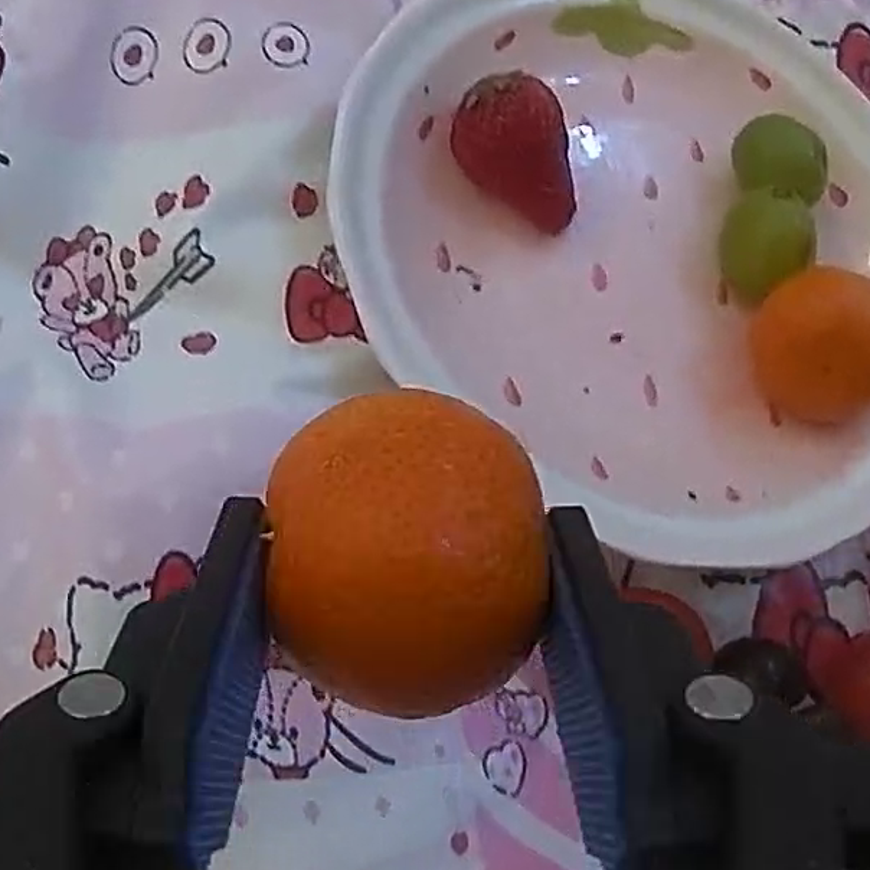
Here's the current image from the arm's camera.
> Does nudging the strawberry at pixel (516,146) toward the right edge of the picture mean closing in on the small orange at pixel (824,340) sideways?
Yes
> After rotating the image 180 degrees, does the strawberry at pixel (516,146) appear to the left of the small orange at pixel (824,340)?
No
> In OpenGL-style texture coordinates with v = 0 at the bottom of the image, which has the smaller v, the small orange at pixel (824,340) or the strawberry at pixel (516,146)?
The small orange
